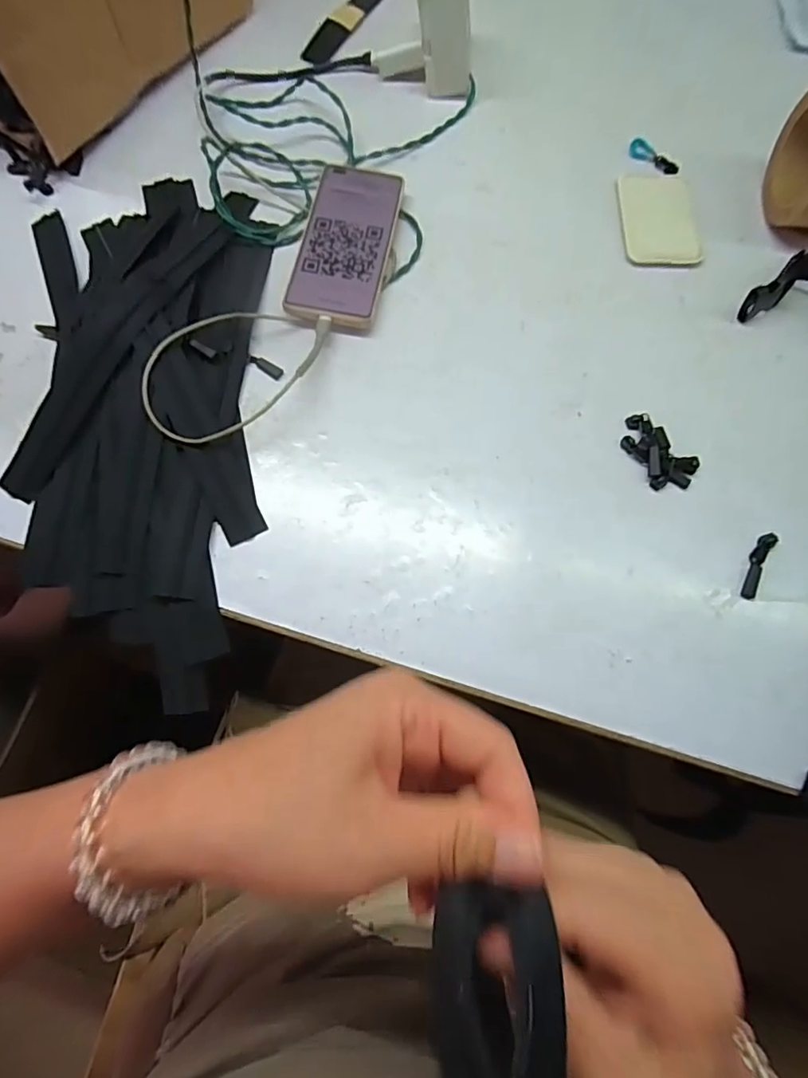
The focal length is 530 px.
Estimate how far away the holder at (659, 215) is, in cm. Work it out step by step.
Opposite edges: (659, 175), (659, 267)
Real size ≈ 8.4 cm
Size in pixels = 267 − 175 = 92 px
Depth = focal length × real size ÷ size in pixels = 530 × 8.4 ÷ 92 = 48.4 cm
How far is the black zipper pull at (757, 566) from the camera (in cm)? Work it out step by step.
Opposite edges: (770, 532), (743, 599)
Real size ≈ 5.3 cm
Size in pixels = √((770 − 743)² + (599 − 532)²) = 72 px
Depth = focal length × real size ÷ size in pixels = 530 × 5.3 ÷ 72 = 39.0 cm
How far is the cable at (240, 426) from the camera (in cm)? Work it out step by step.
Opposite edges: (141, 404), (332, 325)
Real size ≈ 16.5 cm
Size in pixels = √((332 − 141)² + (404 − 325)²) = 207 px
Depth = focal length × real size ÷ size in pixels = 530 × 16.5 ÷ 207 = 42.2 cm
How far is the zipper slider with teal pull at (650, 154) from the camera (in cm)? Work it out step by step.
Opposite edges: (629, 144), (679, 169)
Real size ≈ 5.4 cm
Size in pixels = √((679 − 629)² + (169 − 144)²) = 56 px
Depth = focal length × real size ÷ size in pixels = 530 × 5.4 ÷ 56 = 51.1 cm
